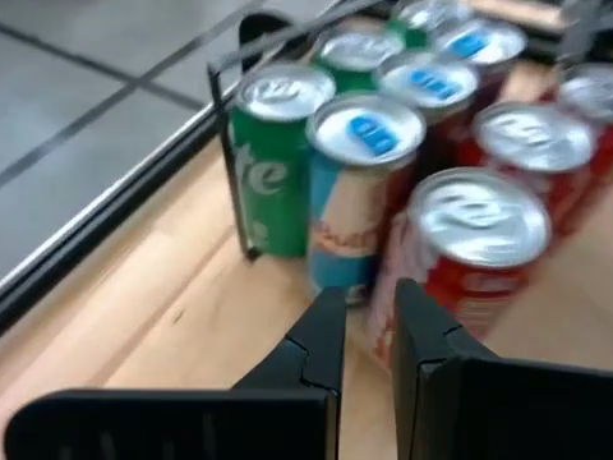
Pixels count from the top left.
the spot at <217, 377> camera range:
12 inches
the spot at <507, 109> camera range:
9 inches
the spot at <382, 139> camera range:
7 inches
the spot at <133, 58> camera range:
87 inches
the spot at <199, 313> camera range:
13 inches
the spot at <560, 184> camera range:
8 inches
